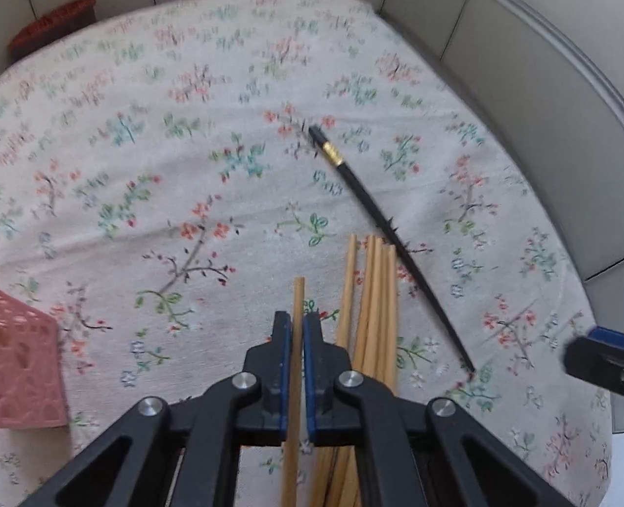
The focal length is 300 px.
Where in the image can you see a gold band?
(333,153)

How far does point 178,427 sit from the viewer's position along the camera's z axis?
2.55 inches

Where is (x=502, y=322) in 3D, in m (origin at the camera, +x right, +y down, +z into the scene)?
(0.128, 0.047, 0.170)

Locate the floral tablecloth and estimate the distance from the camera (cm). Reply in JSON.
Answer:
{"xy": [162, 212], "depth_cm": 17.2}

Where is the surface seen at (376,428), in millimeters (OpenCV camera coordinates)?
(16, 42, 63)

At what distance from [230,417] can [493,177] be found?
0.847ft

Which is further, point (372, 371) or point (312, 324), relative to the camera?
point (372, 371)

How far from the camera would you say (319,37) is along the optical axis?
27.2 centimetres

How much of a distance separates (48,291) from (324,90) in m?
0.26

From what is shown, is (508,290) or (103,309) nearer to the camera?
(103,309)

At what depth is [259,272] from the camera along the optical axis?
0.546 feet

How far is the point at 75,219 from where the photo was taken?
15.9 centimetres

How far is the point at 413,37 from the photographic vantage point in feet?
2.60

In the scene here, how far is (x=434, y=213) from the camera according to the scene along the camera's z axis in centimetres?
19.7

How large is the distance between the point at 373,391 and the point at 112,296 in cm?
15.1

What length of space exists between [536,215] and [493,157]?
0.07m

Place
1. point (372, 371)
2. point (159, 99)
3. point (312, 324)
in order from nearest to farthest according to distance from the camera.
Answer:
1. point (312, 324)
2. point (372, 371)
3. point (159, 99)

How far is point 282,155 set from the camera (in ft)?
0.66

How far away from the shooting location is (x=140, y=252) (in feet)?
0.53
